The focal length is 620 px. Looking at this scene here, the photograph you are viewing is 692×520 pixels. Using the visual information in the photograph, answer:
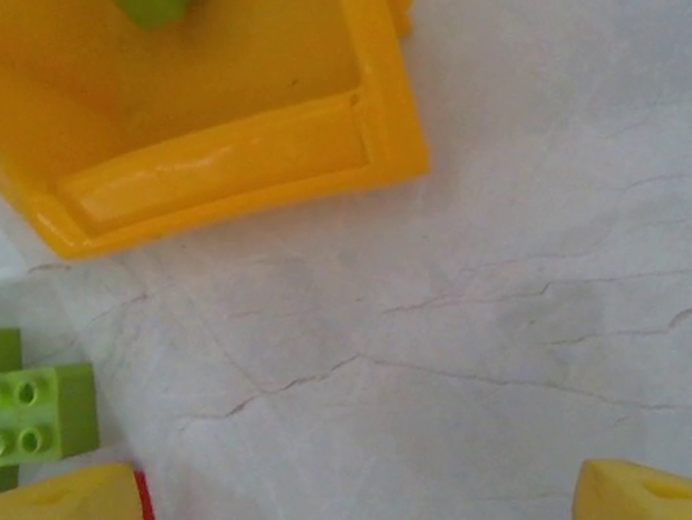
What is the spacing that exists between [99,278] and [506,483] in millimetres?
158

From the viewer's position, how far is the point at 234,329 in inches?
8.25

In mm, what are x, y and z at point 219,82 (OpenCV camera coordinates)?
(-44, -62, 215)

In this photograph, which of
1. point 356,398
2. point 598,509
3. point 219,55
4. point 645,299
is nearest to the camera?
point 598,509

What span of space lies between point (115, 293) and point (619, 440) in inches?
6.86

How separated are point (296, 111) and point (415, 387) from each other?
0.295 feet

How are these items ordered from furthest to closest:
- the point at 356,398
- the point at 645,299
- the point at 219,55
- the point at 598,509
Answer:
1. the point at 219,55
2. the point at 356,398
3. the point at 645,299
4. the point at 598,509

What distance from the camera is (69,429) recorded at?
0.684 ft

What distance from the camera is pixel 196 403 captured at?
0.693 ft

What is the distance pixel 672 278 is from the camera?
170mm

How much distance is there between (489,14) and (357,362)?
4.61 inches

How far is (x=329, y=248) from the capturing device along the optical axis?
202mm

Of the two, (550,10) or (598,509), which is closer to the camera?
(598,509)

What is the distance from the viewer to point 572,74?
18.4 cm

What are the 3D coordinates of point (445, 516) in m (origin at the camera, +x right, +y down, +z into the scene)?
(0.030, 0.077, 0.183)

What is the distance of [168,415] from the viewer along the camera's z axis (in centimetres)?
21.4

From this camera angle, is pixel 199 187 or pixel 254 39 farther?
pixel 254 39

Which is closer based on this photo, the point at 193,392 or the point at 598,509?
the point at 598,509

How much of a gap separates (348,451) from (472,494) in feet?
0.130

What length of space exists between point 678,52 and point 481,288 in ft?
0.289

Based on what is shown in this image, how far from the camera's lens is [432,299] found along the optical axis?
19.0cm

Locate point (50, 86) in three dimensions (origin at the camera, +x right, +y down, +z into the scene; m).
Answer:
(-0.092, -0.054, 0.190)

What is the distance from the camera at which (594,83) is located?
0.595 feet
